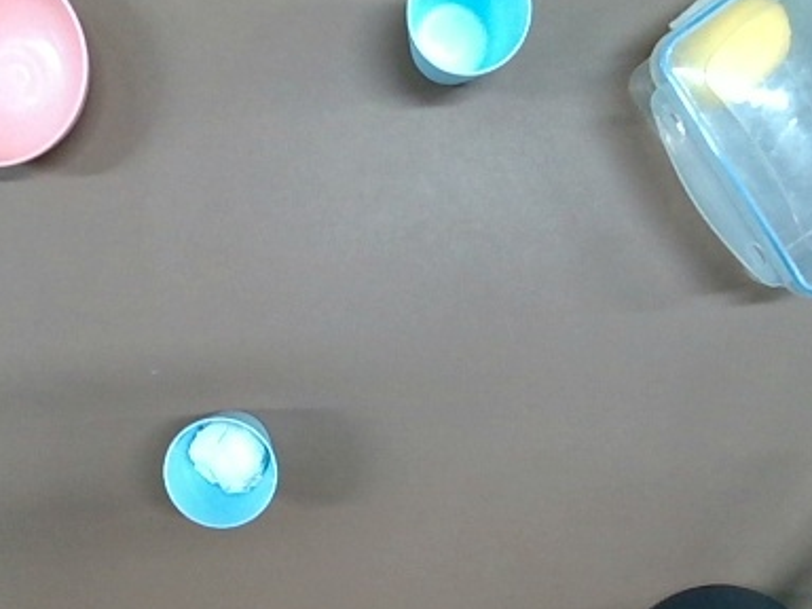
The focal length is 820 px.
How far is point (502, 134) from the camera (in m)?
0.587
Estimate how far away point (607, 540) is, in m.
0.641
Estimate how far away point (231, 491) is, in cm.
60.9
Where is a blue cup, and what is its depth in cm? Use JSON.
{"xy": [470, 3], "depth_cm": 55.6}
